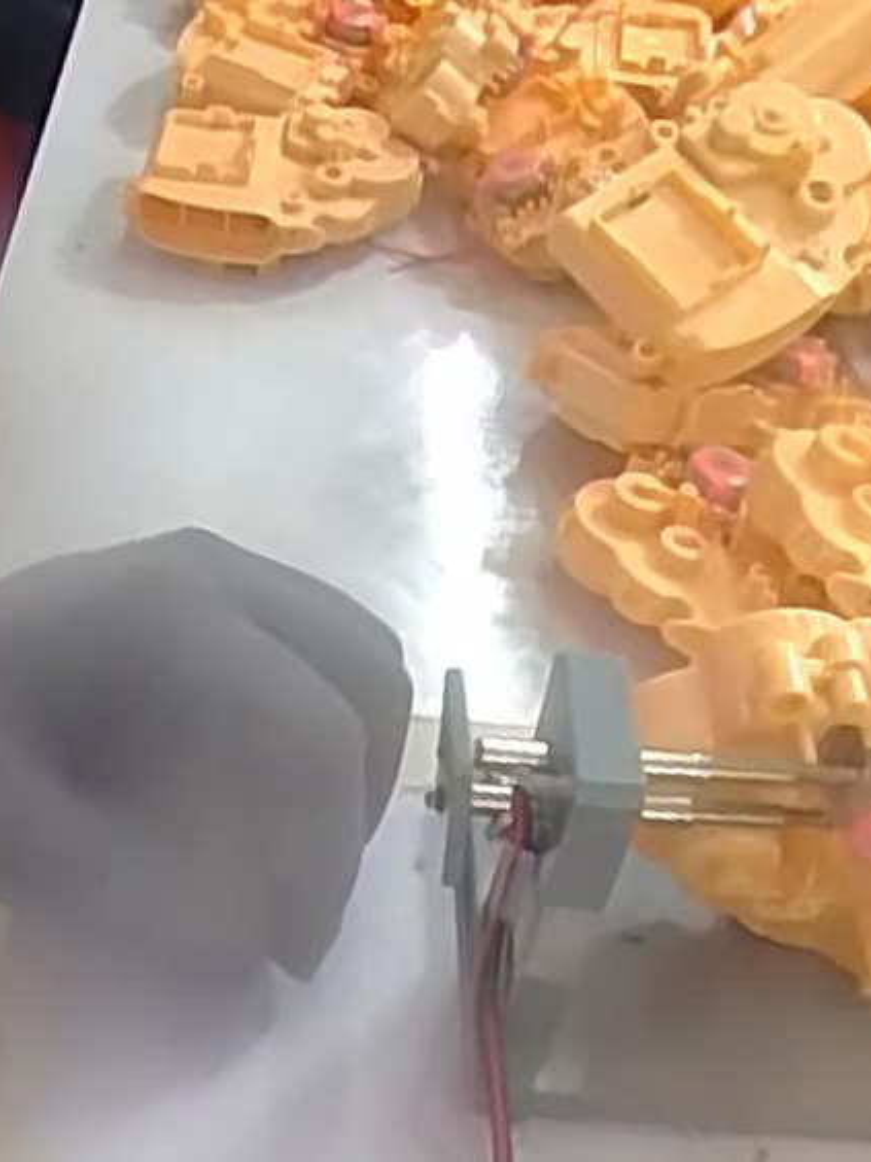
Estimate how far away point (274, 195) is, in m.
0.513
